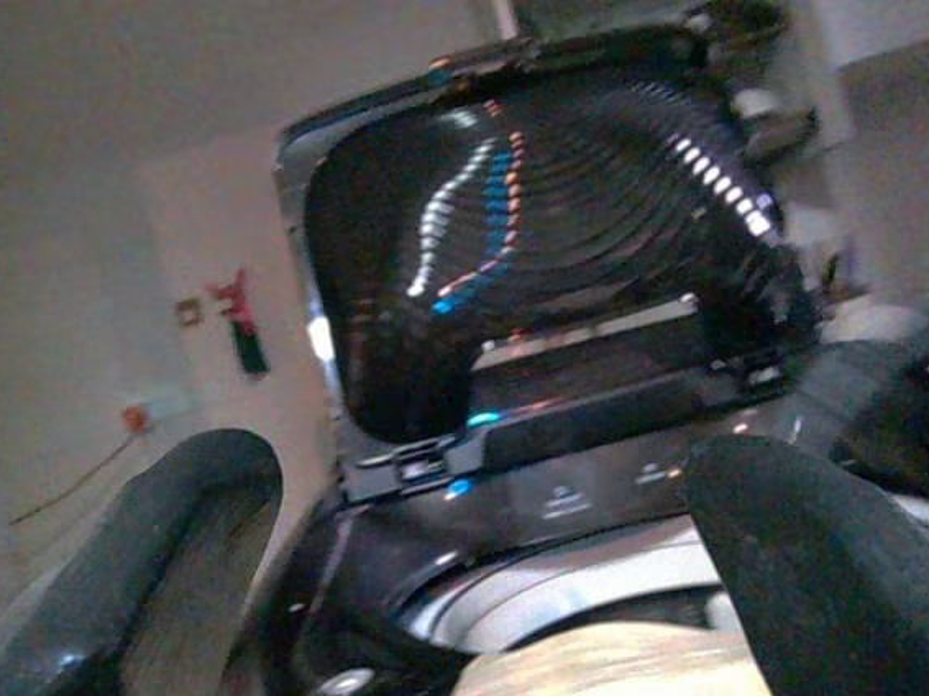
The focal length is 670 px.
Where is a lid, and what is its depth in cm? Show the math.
Pixel: (524, 196)
Edges: (310, 320), (738, 158)
Span in the image = sqrt((738 - 310)**2 + (320 - 158)**2) = 458 px
True span ~ 47.8 cm
Depth = focal length * true span / span in the image = 670 * 47.8 / 458 = 69.9 cm
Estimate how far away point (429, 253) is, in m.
0.676
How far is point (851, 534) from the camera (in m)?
0.068
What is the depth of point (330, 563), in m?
0.545
